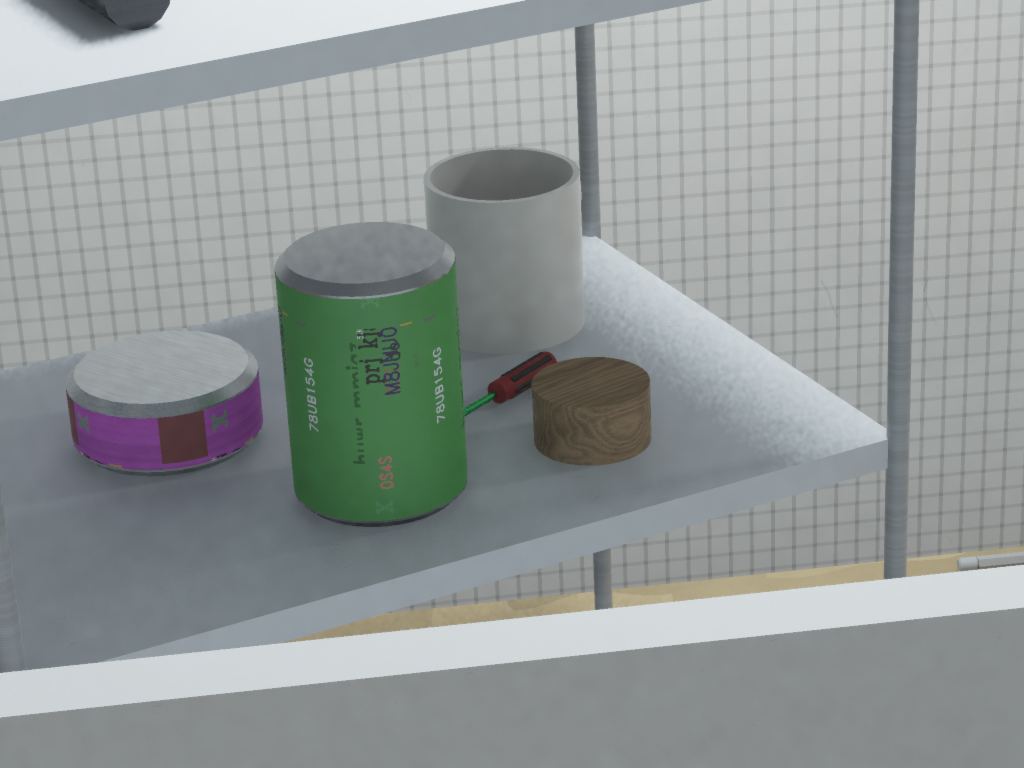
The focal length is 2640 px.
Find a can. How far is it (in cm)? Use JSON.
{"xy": [372, 372], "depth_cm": 106.2}
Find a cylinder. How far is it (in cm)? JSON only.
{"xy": [591, 411], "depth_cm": 112.7}
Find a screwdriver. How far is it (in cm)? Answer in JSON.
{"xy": [513, 381], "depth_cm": 119.7}
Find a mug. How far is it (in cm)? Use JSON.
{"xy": [511, 245], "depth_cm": 122.4}
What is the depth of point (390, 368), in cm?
106.2
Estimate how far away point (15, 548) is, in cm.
109.3
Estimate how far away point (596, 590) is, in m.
1.467
